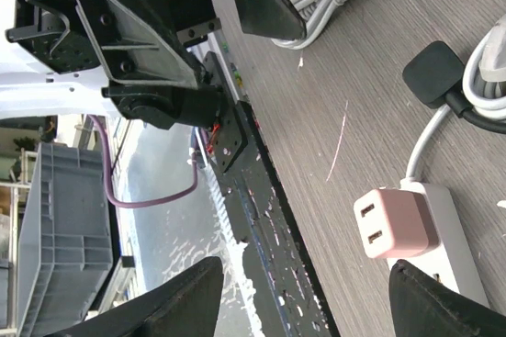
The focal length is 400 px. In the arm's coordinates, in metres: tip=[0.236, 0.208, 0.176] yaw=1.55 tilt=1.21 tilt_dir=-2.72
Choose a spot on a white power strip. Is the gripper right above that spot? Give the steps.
White power strip: at (459, 241)
Going straight down, the gripper lands at: (497, 269)
Offset right in the image ≈ -0.020 m
Offset up in the image ≈ 0.019 m
Image right, in the arm's axes = (cos(yaw), sin(yaw)) = (cos(1.55), sin(1.55)) = (0.021, 1.000)
Image up, in the arm's axes = (-sin(yaw), cos(yaw)) = (-1.000, 0.021)
Move = offset right × image right + offset up × image up = -0.020 × (0.021, 1.000) + 0.019 × (-1.000, 0.021) = (-0.019, -0.020) m
Target = tip + move = (0.236, 0.208) + (-0.019, -0.020) = (0.217, 0.188) m
Length of the move = √((-0.019)² + (-0.020)²) = 0.028 m
Lined up (within 0.02 m)? 0.028 ≥ 0.02, so no
